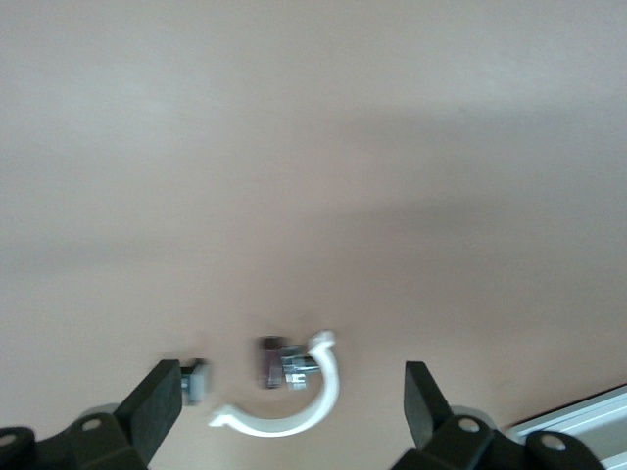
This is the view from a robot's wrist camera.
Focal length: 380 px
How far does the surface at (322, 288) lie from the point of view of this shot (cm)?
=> 46.8 centimetres
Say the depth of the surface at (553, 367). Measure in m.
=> 0.532 metres
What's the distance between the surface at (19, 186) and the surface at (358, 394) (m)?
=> 0.480 metres
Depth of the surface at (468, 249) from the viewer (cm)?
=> 46.4 centimetres
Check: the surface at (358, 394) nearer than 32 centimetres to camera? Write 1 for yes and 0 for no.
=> 0
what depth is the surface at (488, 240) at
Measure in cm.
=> 46.2 centimetres
